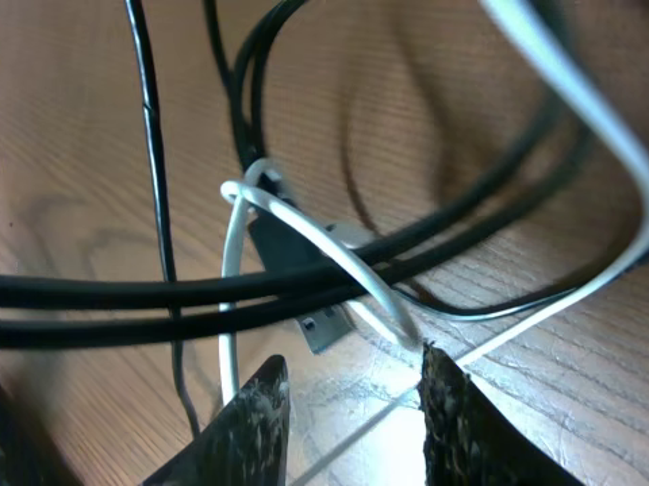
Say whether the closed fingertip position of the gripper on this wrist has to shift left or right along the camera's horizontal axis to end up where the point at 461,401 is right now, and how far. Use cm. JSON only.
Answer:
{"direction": "right", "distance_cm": 1.9}

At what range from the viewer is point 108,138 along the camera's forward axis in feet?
1.020

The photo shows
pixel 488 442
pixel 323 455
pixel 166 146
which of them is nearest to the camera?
pixel 488 442

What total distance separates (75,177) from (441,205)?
0.285m

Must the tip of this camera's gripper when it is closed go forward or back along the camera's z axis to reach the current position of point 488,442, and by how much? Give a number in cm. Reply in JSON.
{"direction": "back", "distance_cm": 3.6}

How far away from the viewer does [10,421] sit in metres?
0.375

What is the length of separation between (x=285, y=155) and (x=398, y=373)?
0.383ft

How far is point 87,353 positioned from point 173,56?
0.697ft

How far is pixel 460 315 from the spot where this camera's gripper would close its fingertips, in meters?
0.090

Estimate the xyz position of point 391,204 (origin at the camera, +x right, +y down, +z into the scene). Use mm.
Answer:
(29, -17, 188)

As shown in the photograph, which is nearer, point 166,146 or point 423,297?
point 423,297

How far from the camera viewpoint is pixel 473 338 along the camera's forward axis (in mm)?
166

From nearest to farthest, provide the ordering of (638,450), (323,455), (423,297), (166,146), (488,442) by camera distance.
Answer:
(488,442) < (638,450) < (423,297) < (323,455) < (166,146)

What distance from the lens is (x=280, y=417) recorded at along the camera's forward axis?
93mm

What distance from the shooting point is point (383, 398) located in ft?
0.612

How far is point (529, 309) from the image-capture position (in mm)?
155

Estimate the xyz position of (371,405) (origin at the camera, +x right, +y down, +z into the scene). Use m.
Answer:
(0.021, 0.071, 0.190)

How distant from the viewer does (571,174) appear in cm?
14.9

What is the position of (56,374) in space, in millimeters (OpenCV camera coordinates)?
(-204, 101, 342)

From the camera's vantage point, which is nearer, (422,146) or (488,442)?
(488,442)

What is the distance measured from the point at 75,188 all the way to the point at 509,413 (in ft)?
1.070

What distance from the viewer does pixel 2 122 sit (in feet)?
1.340

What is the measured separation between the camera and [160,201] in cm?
27.4

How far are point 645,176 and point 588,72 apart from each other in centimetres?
4.1

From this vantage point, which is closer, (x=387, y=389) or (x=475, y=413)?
(x=475, y=413)

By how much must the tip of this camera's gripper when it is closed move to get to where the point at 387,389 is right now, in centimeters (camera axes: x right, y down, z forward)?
(2.3, 2.8, 9.1)

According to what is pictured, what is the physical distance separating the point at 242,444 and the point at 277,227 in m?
0.156
